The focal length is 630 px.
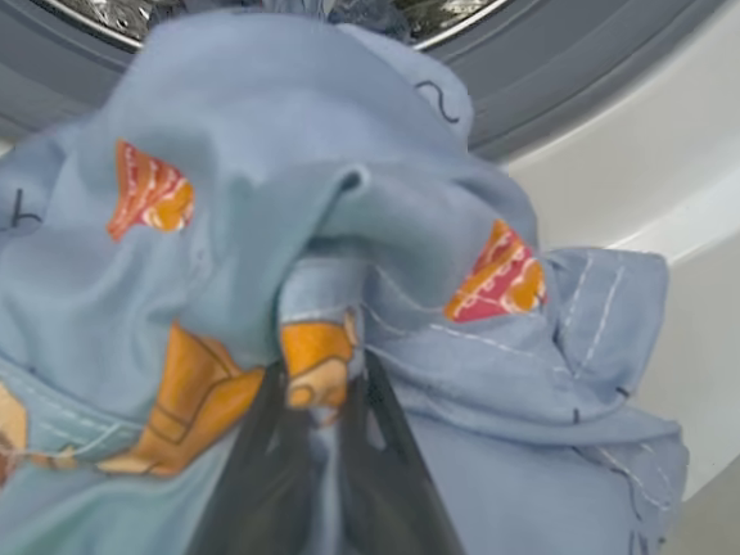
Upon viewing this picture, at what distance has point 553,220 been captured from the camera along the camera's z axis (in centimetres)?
26.4

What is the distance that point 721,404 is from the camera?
0.371m

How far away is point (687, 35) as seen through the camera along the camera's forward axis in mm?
209

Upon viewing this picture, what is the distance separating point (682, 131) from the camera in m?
0.237

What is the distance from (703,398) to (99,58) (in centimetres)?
35.2

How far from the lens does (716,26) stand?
0.208 m

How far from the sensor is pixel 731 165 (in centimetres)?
24.4

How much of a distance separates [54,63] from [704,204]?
0.249 metres

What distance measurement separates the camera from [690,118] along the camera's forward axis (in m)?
0.233

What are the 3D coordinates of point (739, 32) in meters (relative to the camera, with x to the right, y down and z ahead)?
(0.123, -0.082, 0.210)

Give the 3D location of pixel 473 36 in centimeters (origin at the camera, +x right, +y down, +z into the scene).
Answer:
(4.1, -9.5, 24.8)

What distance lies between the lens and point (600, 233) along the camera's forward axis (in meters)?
0.268

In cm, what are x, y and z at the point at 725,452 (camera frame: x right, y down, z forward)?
(23.5, 11.7, 43.1)

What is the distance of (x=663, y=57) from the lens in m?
0.214
